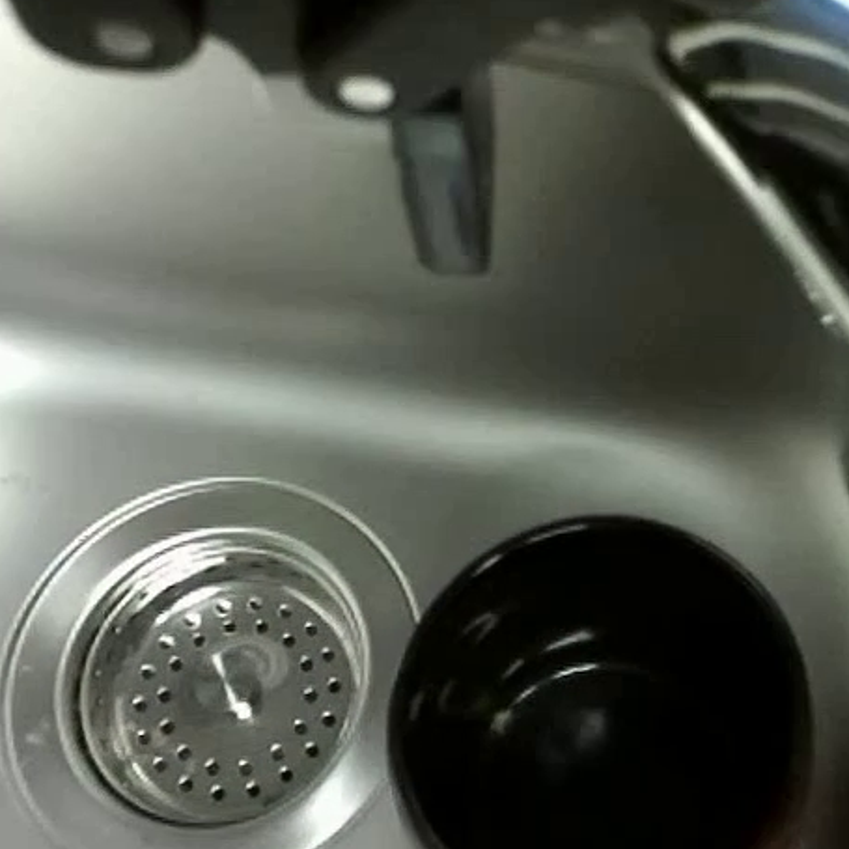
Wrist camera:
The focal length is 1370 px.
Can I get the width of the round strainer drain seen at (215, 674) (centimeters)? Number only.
7.2
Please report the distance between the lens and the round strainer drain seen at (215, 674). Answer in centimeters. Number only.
37.0
